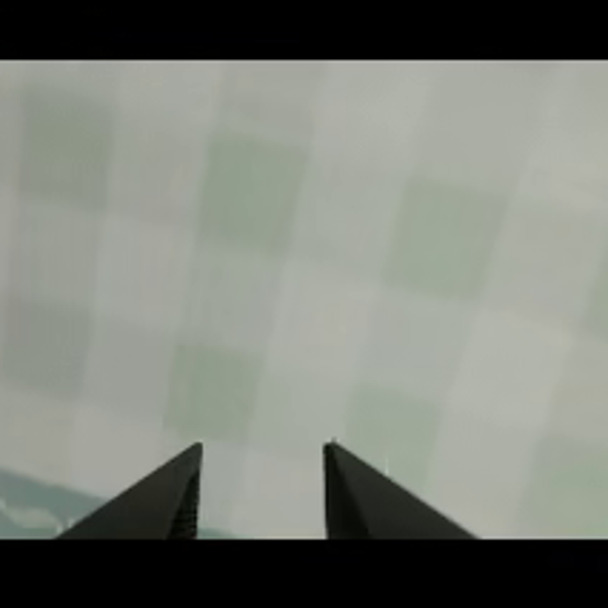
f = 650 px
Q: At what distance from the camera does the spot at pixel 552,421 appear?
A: 10.9 in
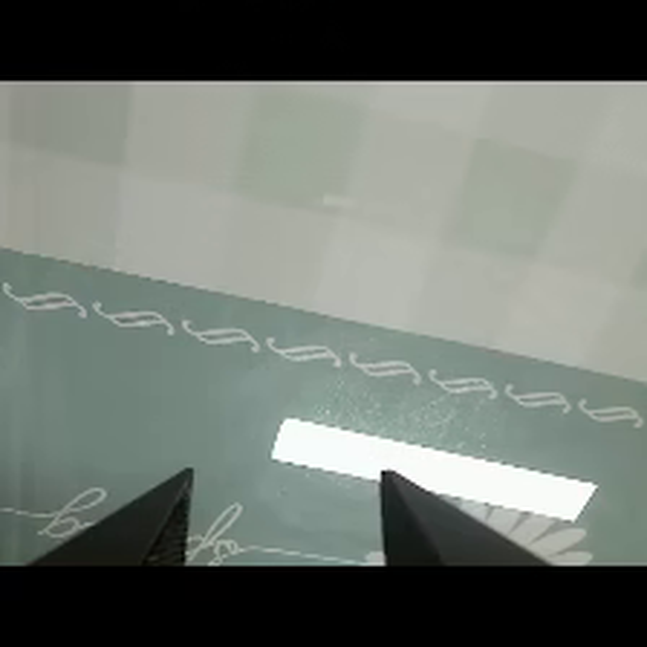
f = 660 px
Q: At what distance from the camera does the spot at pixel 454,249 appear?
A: 10.3 in
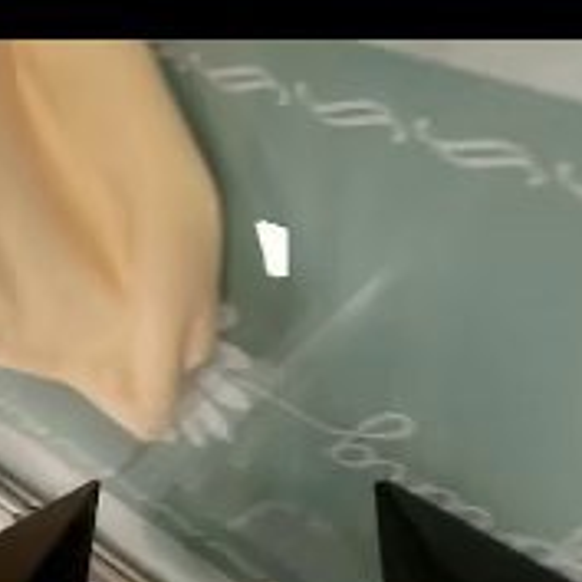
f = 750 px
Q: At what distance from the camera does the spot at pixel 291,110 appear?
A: 8.8 in
